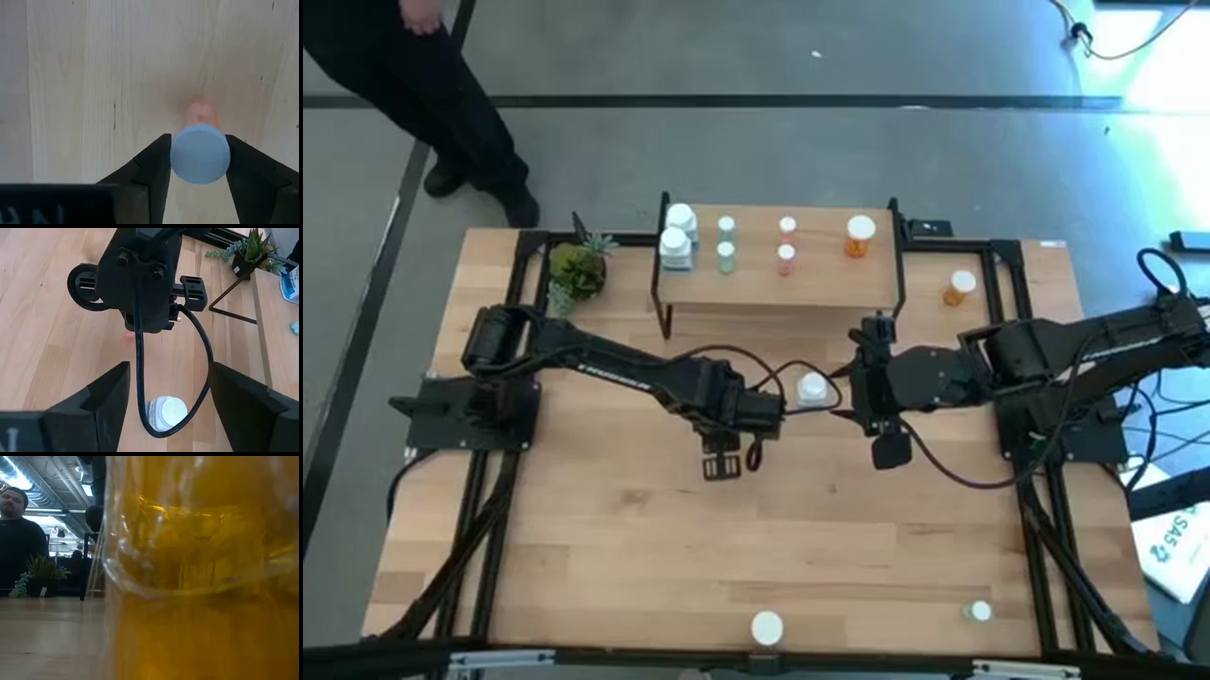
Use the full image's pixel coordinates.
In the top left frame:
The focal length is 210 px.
Measured from the fingertips, the white cap located at (200, 152) is 18 mm away.
